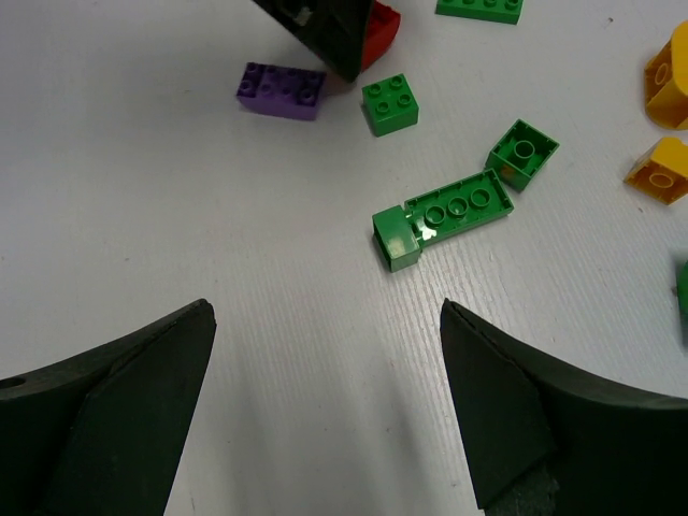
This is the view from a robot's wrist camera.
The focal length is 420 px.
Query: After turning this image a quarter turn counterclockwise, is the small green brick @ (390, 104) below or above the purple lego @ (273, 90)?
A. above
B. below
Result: A
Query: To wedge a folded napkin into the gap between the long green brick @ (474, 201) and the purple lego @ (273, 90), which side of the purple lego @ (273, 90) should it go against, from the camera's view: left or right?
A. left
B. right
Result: B
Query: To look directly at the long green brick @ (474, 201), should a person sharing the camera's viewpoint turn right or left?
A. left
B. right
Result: B
